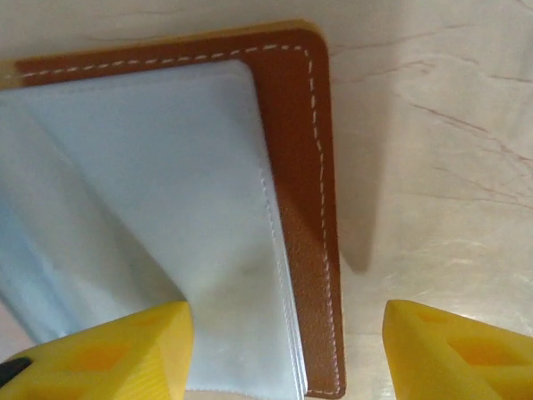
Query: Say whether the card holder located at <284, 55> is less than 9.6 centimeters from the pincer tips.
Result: yes
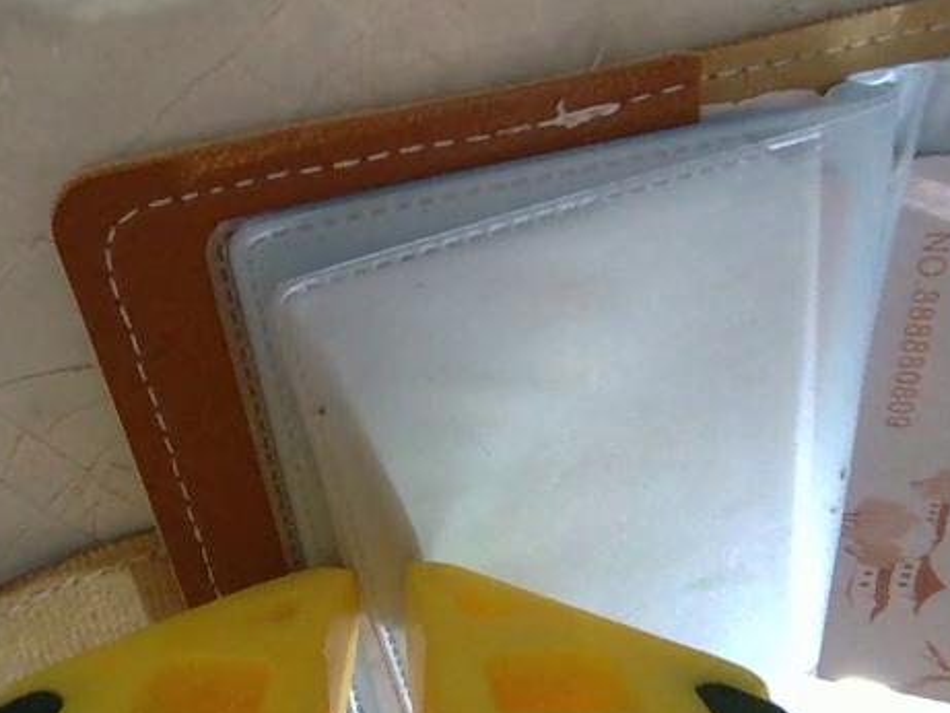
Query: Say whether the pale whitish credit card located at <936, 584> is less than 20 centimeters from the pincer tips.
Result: yes
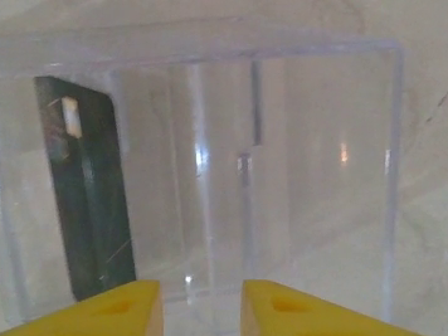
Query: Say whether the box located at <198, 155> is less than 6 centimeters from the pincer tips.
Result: no
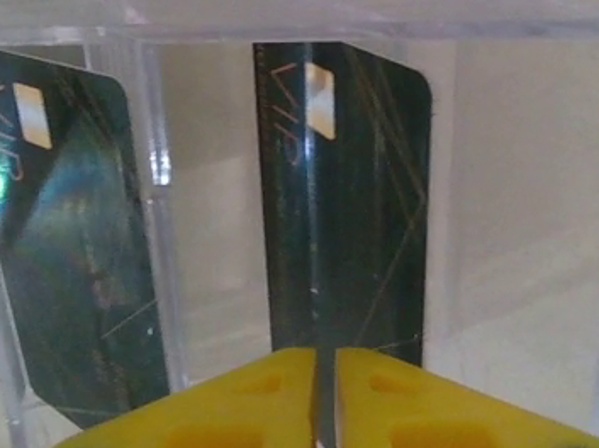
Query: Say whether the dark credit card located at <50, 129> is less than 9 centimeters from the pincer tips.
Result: yes
